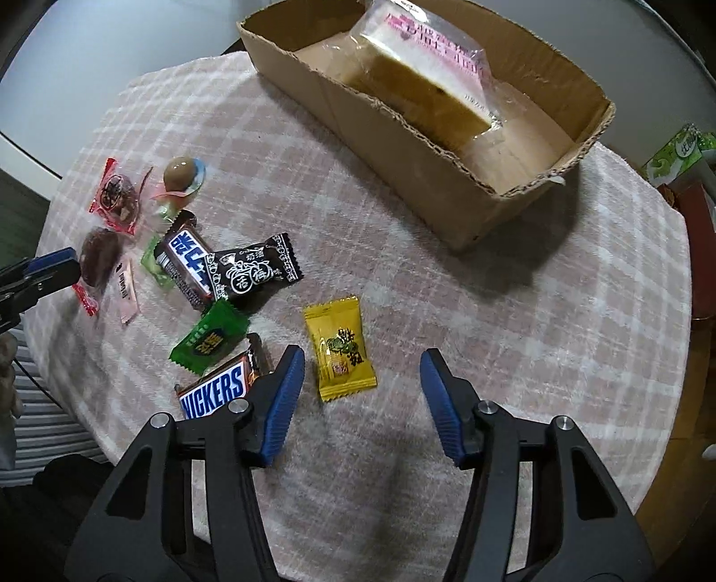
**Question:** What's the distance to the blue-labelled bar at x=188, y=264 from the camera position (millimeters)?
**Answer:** It's about 133 millimeters away.

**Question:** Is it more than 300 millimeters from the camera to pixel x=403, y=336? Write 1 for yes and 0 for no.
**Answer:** 0

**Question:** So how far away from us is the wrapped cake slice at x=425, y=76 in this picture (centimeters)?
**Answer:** The wrapped cake slice at x=425, y=76 sits about 9.4 centimeters away.

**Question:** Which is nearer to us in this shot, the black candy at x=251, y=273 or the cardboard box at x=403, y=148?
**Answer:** The cardboard box is nearer the lens.

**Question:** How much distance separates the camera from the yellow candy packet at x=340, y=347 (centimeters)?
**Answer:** It's about 12.8 centimeters away.

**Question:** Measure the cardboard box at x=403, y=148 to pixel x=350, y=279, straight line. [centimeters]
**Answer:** About 7.1 centimeters apart.

